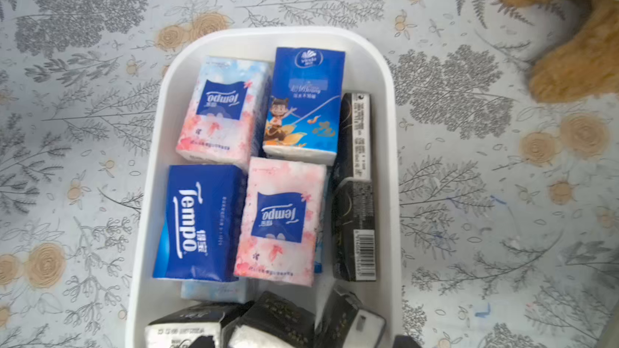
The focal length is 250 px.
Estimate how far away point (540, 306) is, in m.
0.195
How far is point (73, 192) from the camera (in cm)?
23.9
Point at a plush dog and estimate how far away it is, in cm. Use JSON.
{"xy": [591, 65], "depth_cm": 18.9}
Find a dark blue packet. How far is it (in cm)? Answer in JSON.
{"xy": [204, 188], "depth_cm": 16.4}
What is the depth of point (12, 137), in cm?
25.4
